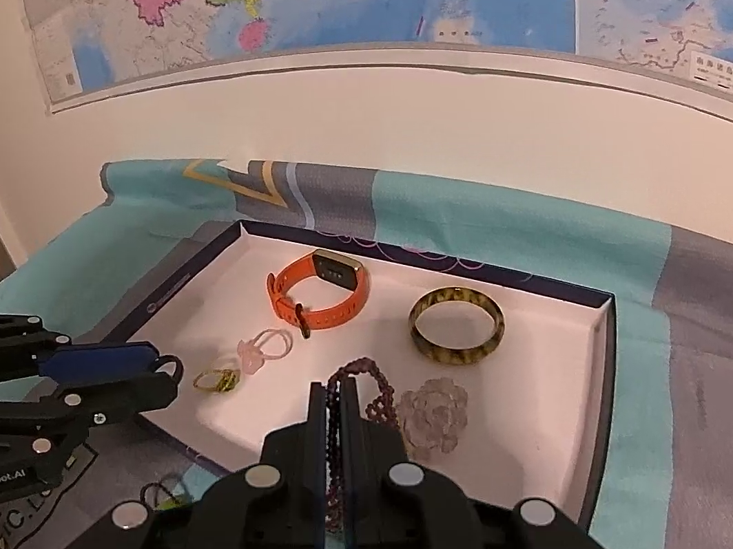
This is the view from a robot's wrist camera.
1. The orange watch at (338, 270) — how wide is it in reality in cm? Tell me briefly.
I'd put it at 6.9 cm.
